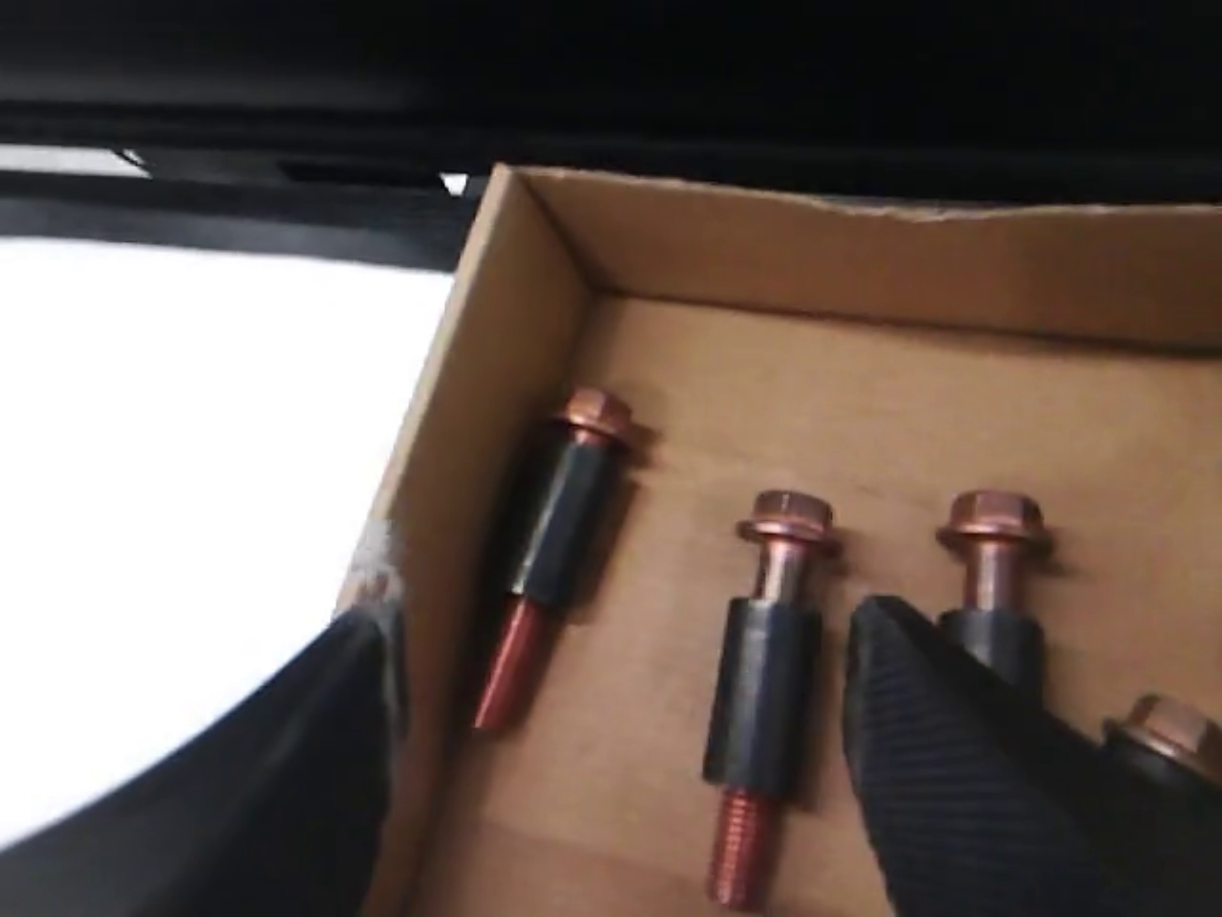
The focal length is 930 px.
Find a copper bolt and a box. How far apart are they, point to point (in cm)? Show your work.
Copper bolt: at (995, 526), depth ≈ 17.3 cm
Box: at (884, 362), depth ≈ 20.8 cm
Gap in the image plane ≈ 3.4 cm
Depth gap = 20.8 − 17.3 = 3.5 cm
Total distance = √(gap in the image plane² + depth gap²) = √(3.4² + 3.5²) = 4.9 cm
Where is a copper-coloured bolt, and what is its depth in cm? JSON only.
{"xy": [1169, 726], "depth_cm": 15.7}
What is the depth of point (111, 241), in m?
0.278
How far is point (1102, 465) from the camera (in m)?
0.188
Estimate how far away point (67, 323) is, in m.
0.268
